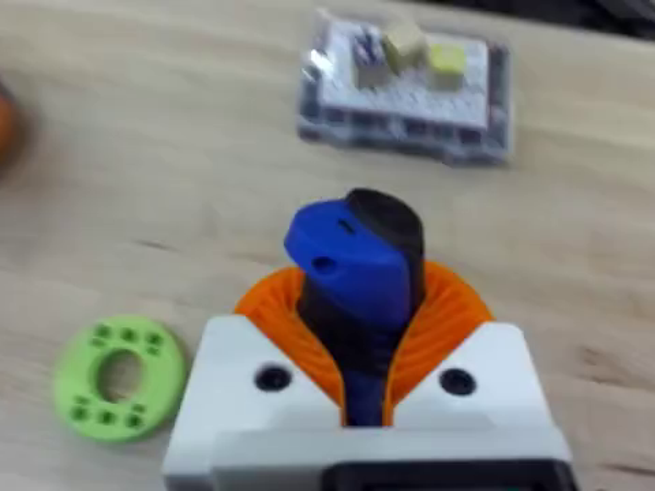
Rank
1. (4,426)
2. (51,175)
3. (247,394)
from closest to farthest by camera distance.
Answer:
(247,394) → (4,426) → (51,175)

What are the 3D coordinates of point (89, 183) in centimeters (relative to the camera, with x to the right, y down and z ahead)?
(-20.5, -5.4, 43.9)

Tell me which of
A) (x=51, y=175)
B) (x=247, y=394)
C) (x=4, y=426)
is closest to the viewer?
(x=247, y=394)

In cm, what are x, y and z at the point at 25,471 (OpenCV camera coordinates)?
(-21.1, 15.8, 36.0)

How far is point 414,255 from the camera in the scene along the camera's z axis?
0.509 ft

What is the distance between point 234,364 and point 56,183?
0.381 m

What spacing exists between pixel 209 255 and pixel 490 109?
27.4cm

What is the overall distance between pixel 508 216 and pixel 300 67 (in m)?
0.243

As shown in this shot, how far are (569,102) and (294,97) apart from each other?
0.271 m

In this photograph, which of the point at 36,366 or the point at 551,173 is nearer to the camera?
the point at 36,366

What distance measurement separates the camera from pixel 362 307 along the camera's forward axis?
0.508 ft

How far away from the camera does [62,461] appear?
0.362 metres

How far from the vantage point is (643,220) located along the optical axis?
0.435 m

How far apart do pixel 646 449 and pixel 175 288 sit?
38.1 cm

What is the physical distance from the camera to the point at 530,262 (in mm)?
419

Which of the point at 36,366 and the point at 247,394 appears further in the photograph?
the point at 36,366

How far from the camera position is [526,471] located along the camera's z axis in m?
0.097

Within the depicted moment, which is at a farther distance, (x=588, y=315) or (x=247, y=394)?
(x=588, y=315)

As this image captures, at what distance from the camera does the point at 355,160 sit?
0.452 meters

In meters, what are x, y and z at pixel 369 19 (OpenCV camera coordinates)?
(0.039, -0.213, 0.465)

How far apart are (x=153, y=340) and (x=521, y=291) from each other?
0.294 metres

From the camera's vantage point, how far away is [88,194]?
0.435m

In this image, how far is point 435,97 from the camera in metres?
0.435
